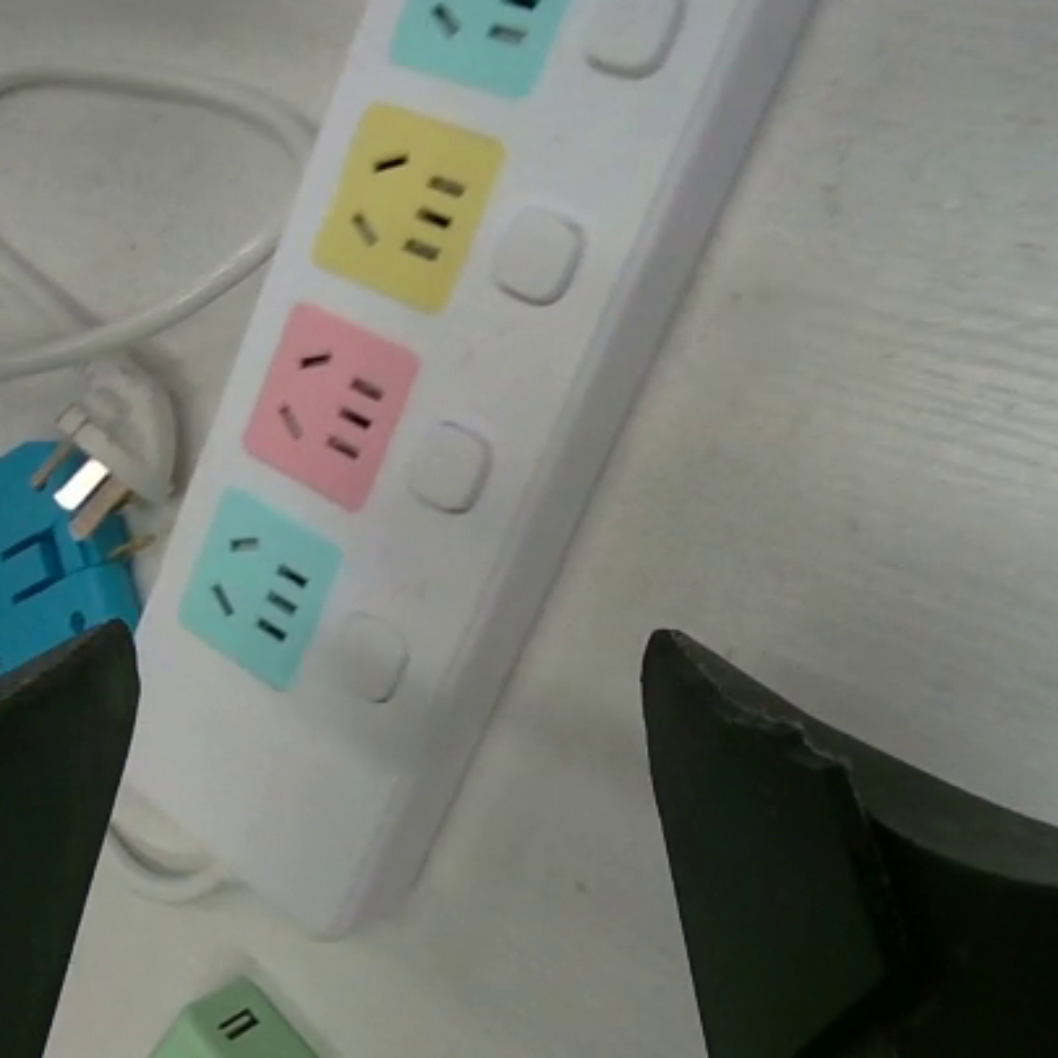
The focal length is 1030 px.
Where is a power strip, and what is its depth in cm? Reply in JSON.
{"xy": [565, 66], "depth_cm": 18.2}
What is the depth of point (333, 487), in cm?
20.8
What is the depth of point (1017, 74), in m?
0.174
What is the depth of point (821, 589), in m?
0.190
